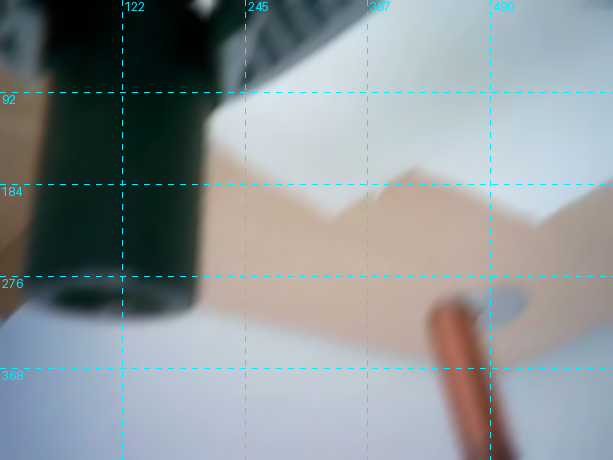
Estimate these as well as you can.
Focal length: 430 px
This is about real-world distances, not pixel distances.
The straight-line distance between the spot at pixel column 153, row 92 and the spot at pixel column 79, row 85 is 0.6 in.
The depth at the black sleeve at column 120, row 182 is 3.2 in.
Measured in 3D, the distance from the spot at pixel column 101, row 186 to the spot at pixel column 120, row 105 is 0.7 in.
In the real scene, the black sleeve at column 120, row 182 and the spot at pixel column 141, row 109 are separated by 0.6 in, point to point.
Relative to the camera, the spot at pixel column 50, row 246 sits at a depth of 3.1 in.
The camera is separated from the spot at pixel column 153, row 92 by 3.5 in.
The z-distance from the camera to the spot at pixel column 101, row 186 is 3.2 in.
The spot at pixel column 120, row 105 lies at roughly 3.4 in from the camera.
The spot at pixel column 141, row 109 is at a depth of 3.4 in.
